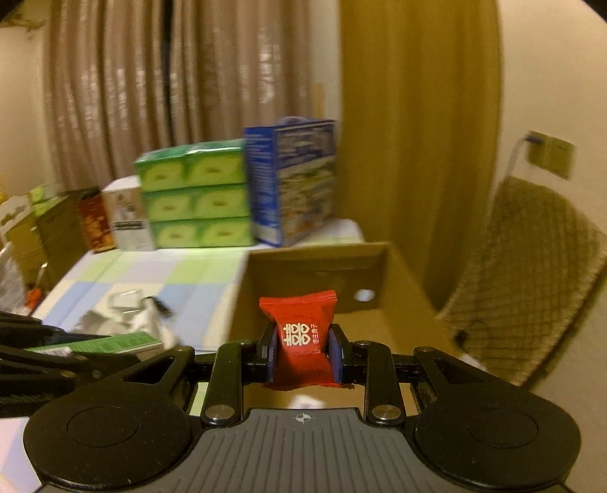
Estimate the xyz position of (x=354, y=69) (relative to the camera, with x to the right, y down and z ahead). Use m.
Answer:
(0.131, -0.478, 0.580)

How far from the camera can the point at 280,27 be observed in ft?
3.604

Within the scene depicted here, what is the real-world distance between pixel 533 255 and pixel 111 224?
108.9 centimetres

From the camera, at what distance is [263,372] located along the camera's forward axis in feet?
0.315

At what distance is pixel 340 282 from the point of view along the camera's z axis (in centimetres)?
43.8

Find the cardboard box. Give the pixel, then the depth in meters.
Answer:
(315, 258), 0.413 meters

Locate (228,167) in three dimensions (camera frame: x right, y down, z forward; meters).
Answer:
(-0.156, -0.201, 0.568)

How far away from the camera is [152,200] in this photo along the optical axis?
61.0cm

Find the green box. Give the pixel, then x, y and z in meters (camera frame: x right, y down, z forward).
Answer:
(110, 343), at (-0.117, 0.050, 0.141)

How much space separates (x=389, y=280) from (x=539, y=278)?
428 millimetres

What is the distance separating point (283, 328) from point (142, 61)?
1740mm

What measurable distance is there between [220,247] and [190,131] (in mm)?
1047

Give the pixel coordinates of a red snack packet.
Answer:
(302, 330)

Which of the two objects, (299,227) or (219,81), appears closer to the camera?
(299,227)

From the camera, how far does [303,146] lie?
0.598 metres

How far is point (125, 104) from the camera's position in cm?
124.0

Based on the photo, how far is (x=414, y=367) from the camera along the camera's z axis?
83 mm

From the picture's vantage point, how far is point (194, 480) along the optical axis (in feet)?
0.117

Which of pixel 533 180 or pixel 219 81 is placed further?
pixel 219 81

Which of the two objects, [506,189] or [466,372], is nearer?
[466,372]
